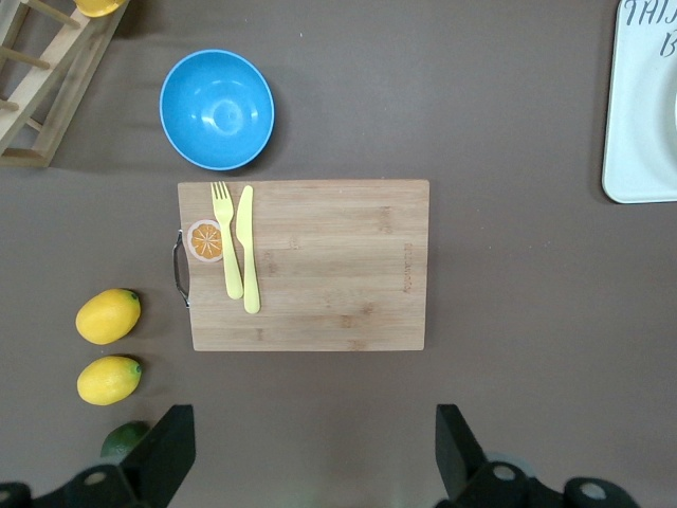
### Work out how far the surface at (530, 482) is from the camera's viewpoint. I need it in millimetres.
102mm

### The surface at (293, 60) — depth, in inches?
20.2in

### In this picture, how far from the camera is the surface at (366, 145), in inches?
21.0in

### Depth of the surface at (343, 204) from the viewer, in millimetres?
538mm

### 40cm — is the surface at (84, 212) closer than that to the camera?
No

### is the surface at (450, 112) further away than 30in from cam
No

